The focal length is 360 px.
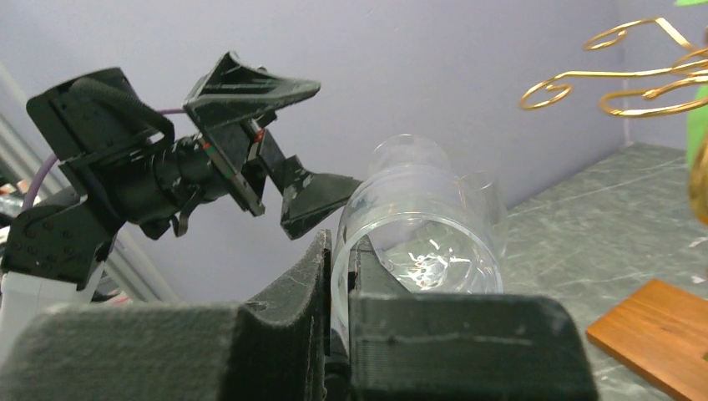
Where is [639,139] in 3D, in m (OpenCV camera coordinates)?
(0.596, -0.125, 0.764)

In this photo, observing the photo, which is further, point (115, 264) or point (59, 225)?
point (115, 264)

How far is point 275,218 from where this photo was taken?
0.671 meters

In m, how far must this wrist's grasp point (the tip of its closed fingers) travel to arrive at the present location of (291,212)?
0.157

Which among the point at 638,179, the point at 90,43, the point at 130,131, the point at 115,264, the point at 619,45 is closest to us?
the point at 130,131

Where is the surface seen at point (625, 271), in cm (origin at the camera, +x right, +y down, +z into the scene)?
(37.3, 10.2, 50.4)

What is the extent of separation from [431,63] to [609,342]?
0.496 m

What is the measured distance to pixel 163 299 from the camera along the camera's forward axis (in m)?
0.651

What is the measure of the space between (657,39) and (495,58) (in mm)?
285

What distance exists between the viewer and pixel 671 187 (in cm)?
60.6

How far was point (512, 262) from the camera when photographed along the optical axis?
61.1 cm

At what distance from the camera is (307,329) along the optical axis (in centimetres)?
6.6

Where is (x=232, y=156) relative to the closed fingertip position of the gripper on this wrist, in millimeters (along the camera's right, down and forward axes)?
(-86, -49, 111)

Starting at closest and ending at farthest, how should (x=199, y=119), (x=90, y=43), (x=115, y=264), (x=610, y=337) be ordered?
(x=199, y=119) → (x=610, y=337) → (x=90, y=43) → (x=115, y=264)

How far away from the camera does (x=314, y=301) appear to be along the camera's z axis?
8.0cm

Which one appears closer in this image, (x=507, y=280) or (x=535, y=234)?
(x=507, y=280)

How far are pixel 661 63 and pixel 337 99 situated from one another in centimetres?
59.6

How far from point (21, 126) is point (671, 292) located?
91.5 cm

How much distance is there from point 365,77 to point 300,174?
1.171 ft

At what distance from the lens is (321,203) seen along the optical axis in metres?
0.292

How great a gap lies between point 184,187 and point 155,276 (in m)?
0.443

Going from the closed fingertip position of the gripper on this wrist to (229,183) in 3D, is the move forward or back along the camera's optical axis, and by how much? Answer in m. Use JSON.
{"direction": "forward", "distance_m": 0.117}

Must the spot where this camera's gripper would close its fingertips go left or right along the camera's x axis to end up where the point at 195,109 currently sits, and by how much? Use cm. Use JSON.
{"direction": "left", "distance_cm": 9.8}

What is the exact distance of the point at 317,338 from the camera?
79 mm

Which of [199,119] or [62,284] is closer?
[199,119]

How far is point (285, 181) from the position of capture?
0.335 m

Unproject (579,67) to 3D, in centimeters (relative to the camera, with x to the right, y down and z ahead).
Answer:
(43.5, -26.1, 71.1)
